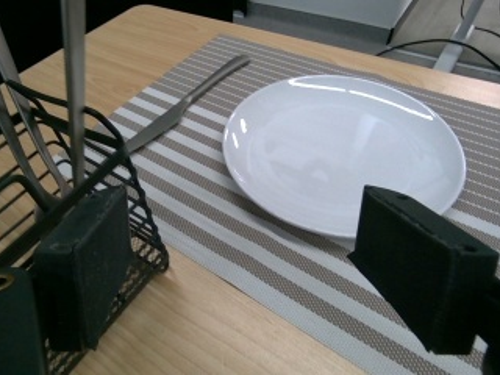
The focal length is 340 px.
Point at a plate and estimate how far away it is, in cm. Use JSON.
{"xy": [327, 135], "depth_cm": 32.2}
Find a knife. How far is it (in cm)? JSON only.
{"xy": [166, 121], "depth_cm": 35.3}
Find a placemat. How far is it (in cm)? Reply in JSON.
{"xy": [286, 264], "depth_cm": 24.6}
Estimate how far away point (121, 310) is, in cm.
20.6
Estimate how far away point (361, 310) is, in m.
0.22
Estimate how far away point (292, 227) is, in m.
0.27
